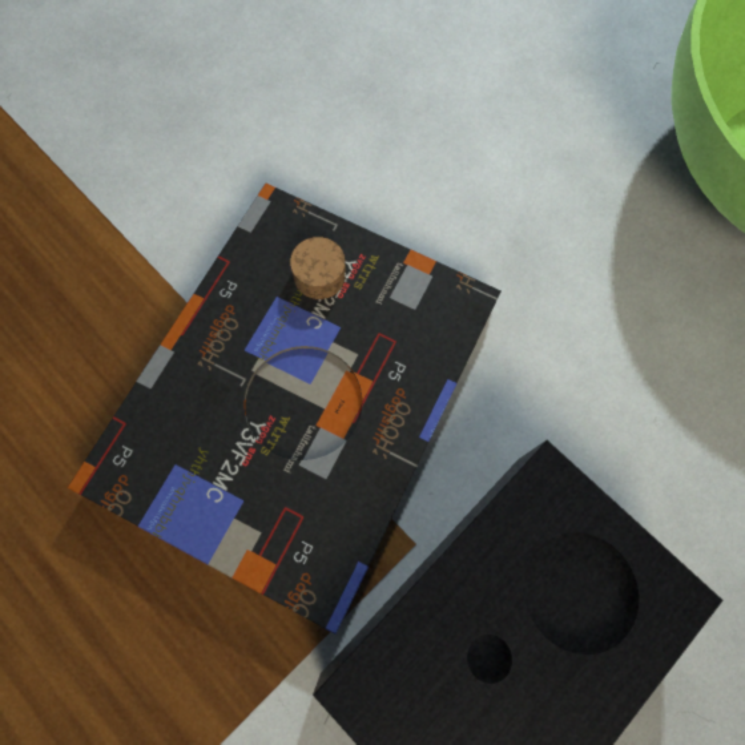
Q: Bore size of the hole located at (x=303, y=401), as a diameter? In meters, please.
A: 0.051 m.
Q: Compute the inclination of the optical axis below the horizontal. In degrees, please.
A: 73°.
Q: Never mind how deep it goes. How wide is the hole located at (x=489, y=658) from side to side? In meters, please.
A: 0.016 m.
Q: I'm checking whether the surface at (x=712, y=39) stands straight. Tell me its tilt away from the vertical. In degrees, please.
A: 34°.
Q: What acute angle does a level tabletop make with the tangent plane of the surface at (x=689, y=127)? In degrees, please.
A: 78°.
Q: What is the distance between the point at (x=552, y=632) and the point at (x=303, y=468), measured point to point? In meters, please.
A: 0.114 m.
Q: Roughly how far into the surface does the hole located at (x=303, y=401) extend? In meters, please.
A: 0.003 m.
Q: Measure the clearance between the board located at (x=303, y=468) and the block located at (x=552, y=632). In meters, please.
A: 0.007 m.
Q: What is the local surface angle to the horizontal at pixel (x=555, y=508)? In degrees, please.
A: 0°.
